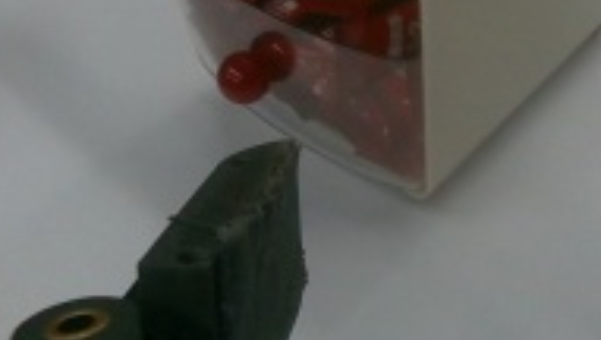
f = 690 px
Prompt: i need the depth for pixel (x=357, y=42)
I need it in centimetres. A rough figure will do.
Response: 20

Prompt: Estimate the distance between the camera and pixel (x=14, y=36). I need it in centimetres. A rough figure will do.
Response: 36

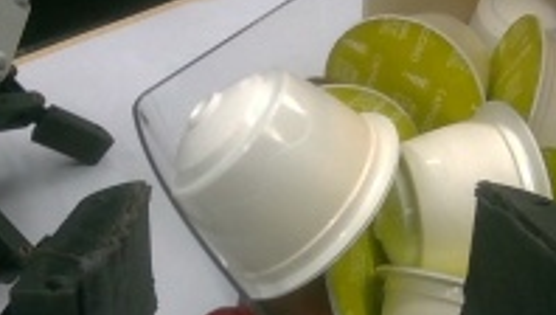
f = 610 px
Prompt: i need the depth for pixel (x=475, y=133)
I need it in centimetres. A rough figure will do.
Response: 15

Prompt: Estimate the distance between the camera and pixel (x=209, y=209). I need it in centimetres. A rough figure will do.
Response: 12

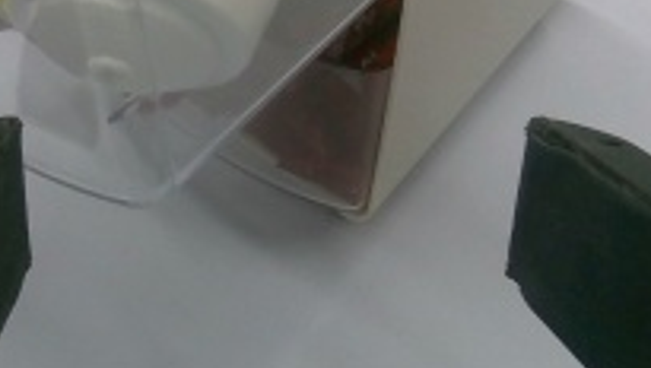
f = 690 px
Prompt: i need the depth for pixel (x=134, y=322)
I need it in centimetres. A rough figure will do.
Response: 20

Prompt: Estimate the distance between the camera and pixel (x=252, y=144). I need it in centimetres. A rough figure will do.
Response: 20

